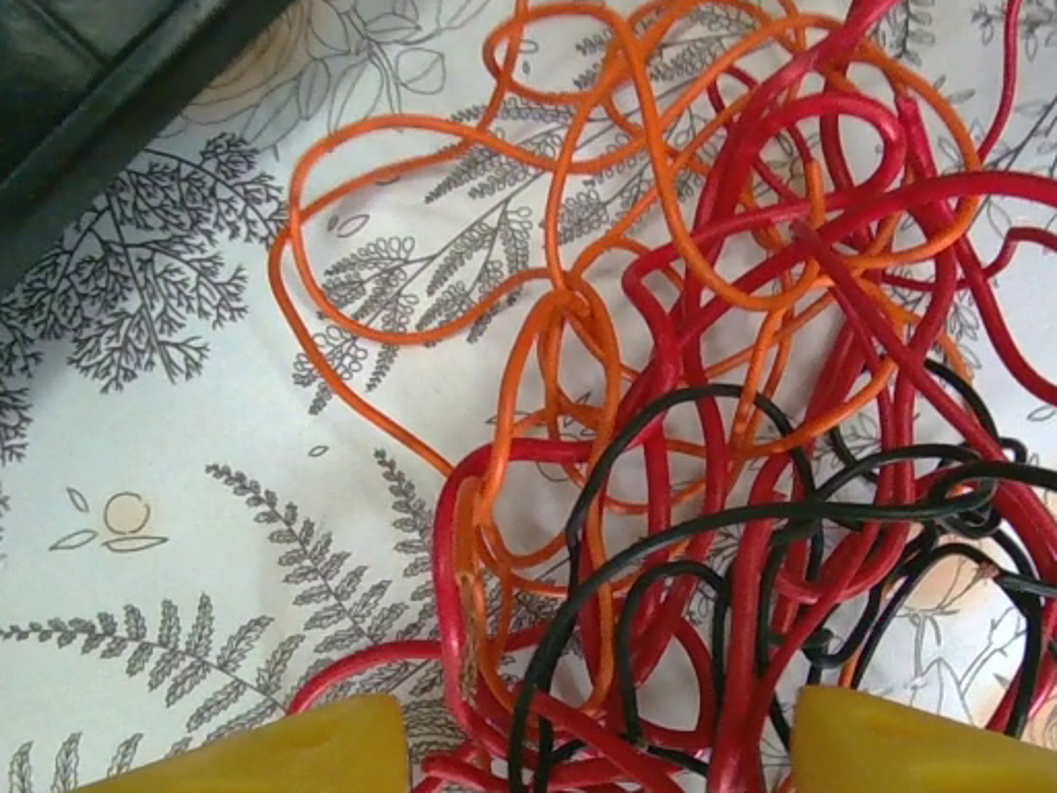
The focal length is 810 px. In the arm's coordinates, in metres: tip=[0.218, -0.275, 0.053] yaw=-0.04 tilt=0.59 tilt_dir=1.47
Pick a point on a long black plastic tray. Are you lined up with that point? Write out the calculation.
Long black plastic tray: pixel (58, 65)
Spot straight below the gripper: (591, 705)
Error right in the image ≈ -0.069 m
Error up in the image ≈ 0.084 m
Image right, in the arm's axes = (cos(yaw), sin(yaw)) = (cos(-0.04), sin(-0.04)) = (0.999, -0.040)
Image up, in the arm's axes = (-sin(yaw), cos(yaw)) = (0.040, 0.999)
Move = error right × image right + error up × image up = -0.069 × (0.999, -0.040) + 0.084 × (0.040, 0.999) = (-0.066, 0.087) m
New position = tip + move = (0.218, -0.275) + (-0.066, 0.087) = (0.152, -0.188) m
Distance to move = √((-0.066)² + 0.087²) = 0.109 m
Lined up (within 0.02 m)? 0.109 ≥ 0.02, so no
